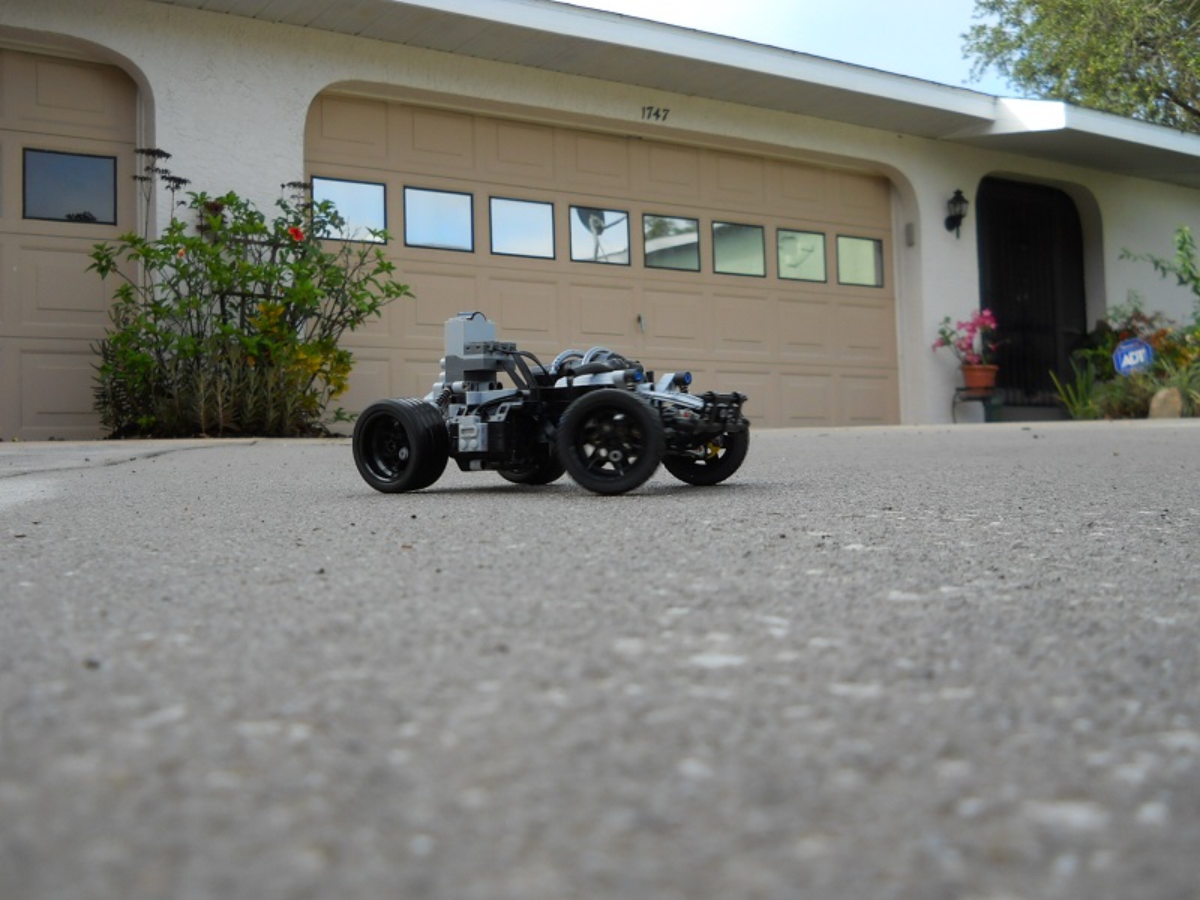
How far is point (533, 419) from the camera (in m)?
0.720
